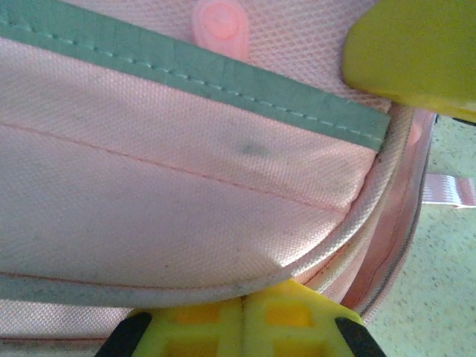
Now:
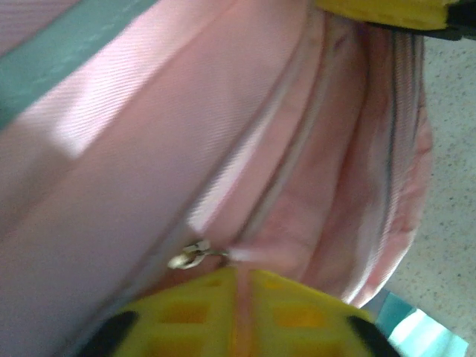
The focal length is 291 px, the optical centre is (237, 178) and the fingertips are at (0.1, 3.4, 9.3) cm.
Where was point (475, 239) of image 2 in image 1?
[459, 318]
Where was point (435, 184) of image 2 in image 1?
[417, 264]
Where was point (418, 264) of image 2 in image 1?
[405, 347]
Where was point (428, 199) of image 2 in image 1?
[411, 280]
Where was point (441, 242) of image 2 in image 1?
[426, 322]
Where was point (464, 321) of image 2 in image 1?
out of view
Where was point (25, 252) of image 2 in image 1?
out of view
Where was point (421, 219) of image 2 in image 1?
[405, 300]
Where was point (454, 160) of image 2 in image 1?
[434, 240]
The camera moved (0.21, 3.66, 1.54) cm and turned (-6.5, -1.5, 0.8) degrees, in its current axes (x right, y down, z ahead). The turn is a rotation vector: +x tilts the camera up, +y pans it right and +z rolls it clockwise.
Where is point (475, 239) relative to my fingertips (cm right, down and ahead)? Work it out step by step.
Match in image 1: (459, 318)
Lens distortion: small
Without the rotation = (459, 318) rotated by (6.5, 1.5, -0.8) degrees = (462, 279)
Shift in y = 279 - 239 = 40 px
Pixels from centre = 279 - 178 = 101 px
Depth = (focal length * move down - pixels from centre * move ahead) / shift = (291 * 3.66 - 101 * 1.54) / 40 = (1065.06 - 155.54) / 40 = 909.52 / 40 = 22.7 cm
Right of the camera ~ 18.8 cm
Down from the camera ~ 4.9 cm
Offset = (right, down, depth) - fingertips = (18.8, 4.9, 22.7) - (0.1, 3.4, 9.3) = (18.7, 1.5, 13.4) cm
Between the fingers? no
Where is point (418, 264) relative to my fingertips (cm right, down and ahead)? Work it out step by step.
Match in image 1: (405, 347)
Lens distortion: small
Without the rotation = (405, 347) rotated by (6.5, 1.5, -0.8) degrees = (408, 305)
Shift in y = 305 - 264 = 41 px
Pixels from centre = 305 - 178 = 127 px
Depth = (focal length * move down - pixels from centre * move ahead) / shift = (291 * 3.66 - 127 * 1.54) / 41 = (1065.06 - 195.58) / 41 = 869.48 / 41 = 21.2 cm
Right of the camera ~ 13.3 cm
Down from the camera ~ 6.4 cm
Offset = (right, down, depth) - fingertips = (13.3, 6.4, 21.2) - (0.1, 3.4, 9.3) = (13.2, 3.0, 11.9) cm
Between the fingers? no
